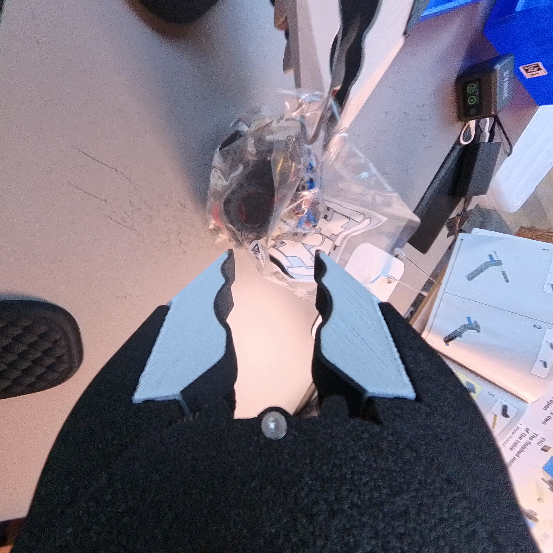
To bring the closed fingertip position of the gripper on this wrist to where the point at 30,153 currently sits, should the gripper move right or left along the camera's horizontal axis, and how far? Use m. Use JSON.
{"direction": "left", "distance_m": 0.243}

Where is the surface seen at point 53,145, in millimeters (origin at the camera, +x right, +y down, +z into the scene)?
(-224, -132, 233)

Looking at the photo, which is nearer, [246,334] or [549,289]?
[549,289]

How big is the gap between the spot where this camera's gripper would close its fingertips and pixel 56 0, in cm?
30.0

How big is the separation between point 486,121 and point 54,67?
657mm

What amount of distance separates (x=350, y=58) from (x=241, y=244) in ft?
0.455

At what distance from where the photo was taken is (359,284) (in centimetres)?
10.4

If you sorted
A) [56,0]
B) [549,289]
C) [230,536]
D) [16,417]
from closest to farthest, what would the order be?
[230,536]
[56,0]
[549,289]
[16,417]

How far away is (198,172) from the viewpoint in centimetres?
29.4

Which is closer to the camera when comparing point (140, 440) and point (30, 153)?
point (140, 440)

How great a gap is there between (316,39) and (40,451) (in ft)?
1.883

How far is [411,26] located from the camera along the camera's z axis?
4.84 inches

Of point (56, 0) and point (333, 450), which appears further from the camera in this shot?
point (56, 0)

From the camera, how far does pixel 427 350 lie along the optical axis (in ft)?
0.242

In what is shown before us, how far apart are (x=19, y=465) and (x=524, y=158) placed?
1708 millimetres

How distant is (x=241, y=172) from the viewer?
0.538ft

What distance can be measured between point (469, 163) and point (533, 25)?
18.8cm

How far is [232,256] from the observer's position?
0.138 m

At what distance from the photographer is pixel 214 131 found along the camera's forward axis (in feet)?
0.933

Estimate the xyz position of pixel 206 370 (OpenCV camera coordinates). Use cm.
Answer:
(-2.0, 2.7, 6.7)

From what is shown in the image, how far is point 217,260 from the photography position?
0.121 metres

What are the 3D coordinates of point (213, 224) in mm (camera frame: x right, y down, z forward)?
(-82, -67, 299)

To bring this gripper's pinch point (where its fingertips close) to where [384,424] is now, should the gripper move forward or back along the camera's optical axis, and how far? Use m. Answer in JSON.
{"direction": "back", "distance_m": 0.097}

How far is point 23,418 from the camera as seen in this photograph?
316mm

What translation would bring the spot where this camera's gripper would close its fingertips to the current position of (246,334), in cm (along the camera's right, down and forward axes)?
(-5.5, 12.0, 26.7)

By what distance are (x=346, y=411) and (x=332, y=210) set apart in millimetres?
117

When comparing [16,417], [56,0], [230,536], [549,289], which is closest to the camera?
[230,536]
